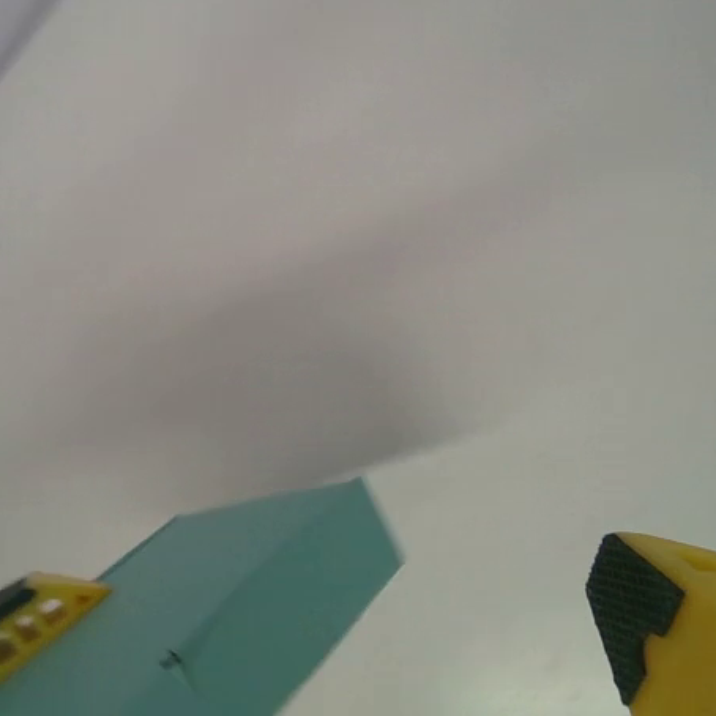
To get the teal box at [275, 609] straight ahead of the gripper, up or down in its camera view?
Down
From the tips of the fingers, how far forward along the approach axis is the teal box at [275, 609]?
2.7 in
